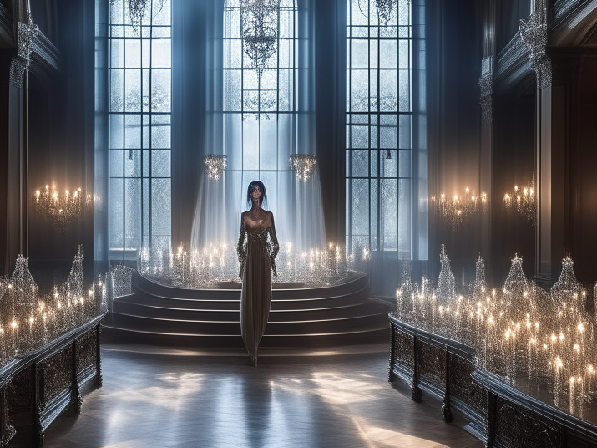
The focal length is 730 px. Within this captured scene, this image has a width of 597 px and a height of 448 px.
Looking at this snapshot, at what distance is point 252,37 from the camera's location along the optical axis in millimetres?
16310

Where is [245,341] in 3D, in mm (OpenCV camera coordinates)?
(-831, 1818, 11196)

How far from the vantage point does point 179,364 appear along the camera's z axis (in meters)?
11.1

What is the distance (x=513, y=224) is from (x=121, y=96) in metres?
10.8

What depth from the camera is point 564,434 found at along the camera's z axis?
4.86 metres

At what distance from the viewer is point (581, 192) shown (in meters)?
16.3

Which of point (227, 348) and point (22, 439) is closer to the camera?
point (22, 439)

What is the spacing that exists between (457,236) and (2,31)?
39.6ft

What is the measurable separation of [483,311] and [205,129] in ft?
40.6

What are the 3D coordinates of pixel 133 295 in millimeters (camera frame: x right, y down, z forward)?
(-3467, 1496, 15069)

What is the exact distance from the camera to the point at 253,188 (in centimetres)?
1124

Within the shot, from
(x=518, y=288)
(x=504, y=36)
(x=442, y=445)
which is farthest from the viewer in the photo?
(x=504, y=36)

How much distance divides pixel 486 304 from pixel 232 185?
1155 cm

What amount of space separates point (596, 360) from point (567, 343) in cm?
33

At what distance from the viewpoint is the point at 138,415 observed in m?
7.68

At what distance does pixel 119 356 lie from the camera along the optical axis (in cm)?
1170

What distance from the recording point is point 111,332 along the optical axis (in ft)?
44.2

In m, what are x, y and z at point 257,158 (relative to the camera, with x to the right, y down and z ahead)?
(-1.13, -1.80, 19.91)

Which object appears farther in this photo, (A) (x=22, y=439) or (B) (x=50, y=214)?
(B) (x=50, y=214)

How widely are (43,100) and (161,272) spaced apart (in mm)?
6026

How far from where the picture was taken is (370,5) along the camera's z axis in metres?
20.1

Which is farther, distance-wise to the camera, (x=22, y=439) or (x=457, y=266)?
(x=457, y=266)

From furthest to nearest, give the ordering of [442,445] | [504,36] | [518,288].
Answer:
[504,36] → [518,288] → [442,445]
